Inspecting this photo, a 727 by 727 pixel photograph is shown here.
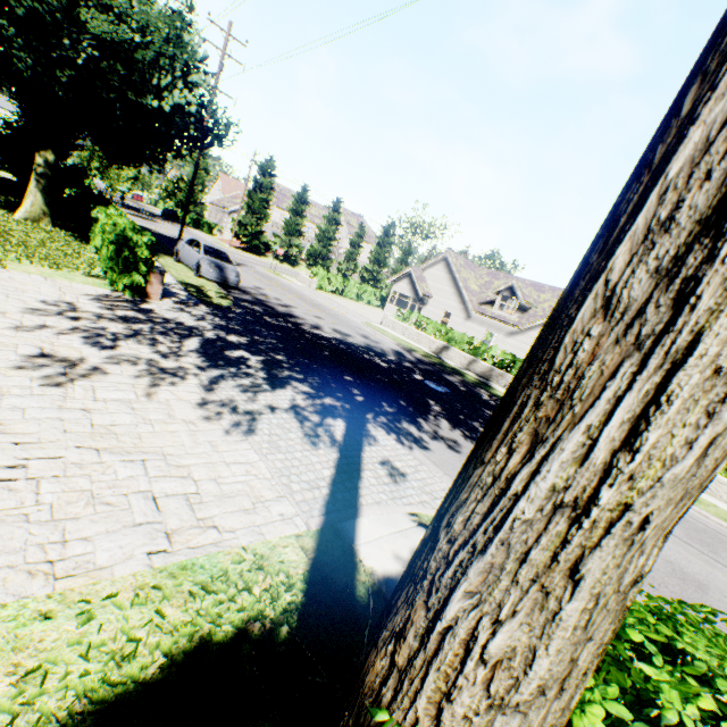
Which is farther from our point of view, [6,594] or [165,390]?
[165,390]

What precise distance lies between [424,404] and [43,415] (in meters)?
8.77

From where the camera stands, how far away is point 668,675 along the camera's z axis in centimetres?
114

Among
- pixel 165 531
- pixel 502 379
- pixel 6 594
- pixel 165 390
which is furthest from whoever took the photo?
pixel 502 379

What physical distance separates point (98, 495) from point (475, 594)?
4.18 m

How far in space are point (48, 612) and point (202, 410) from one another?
3.61 metres

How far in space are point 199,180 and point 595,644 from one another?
81.8 meters

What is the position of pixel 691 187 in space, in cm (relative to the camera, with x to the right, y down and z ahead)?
(64, -34, 71)

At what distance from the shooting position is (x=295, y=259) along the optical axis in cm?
5212

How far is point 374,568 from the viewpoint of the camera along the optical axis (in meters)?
4.02

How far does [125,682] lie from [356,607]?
189 cm

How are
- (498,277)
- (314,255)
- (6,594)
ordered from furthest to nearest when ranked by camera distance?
(314,255)
(498,277)
(6,594)

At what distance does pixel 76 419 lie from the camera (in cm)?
471

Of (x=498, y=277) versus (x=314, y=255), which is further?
(x=314, y=255)

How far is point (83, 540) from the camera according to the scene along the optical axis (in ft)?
10.6

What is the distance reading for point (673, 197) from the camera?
0.73 meters

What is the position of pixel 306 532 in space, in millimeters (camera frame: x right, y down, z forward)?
(-679, 1996, 4301)

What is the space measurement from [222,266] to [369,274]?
47.0 meters

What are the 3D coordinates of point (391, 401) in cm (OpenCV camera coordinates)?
(78, 106, 1017)

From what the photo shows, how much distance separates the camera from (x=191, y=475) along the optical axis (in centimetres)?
450

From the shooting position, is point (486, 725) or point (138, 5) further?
point (138, 5)

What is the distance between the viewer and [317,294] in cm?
3002

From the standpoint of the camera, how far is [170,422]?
543 cm
